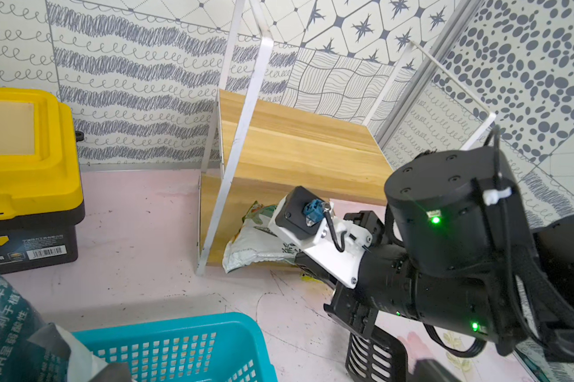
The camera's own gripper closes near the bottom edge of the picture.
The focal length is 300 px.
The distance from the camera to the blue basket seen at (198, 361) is 37.5cm.
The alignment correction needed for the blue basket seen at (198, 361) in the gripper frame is 9.1cm to the left and 24.0cm down.
